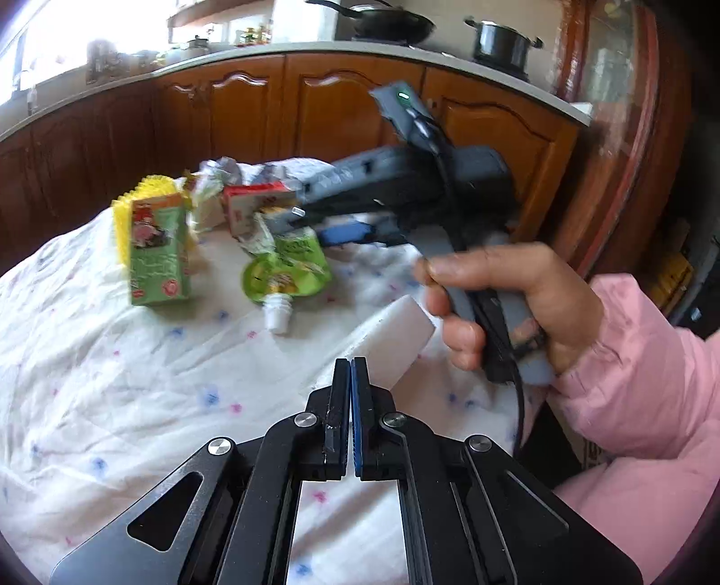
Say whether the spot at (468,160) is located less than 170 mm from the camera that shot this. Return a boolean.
True
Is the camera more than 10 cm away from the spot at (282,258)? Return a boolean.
True
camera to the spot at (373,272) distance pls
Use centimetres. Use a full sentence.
The distance from the camera to the spot at (373,272) is 25.1 cm.
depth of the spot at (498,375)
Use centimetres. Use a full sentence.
Measured from the camera, the spot at (498,375) is 13.6 cm away.
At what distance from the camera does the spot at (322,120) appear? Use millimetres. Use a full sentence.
The distance from the camera to the spot at (322,120) is 741 mm.
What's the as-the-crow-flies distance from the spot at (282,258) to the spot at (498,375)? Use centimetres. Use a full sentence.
Measured point to point, the spot at (282,258) and the spot at (498,375) are 17.3 cm apart.
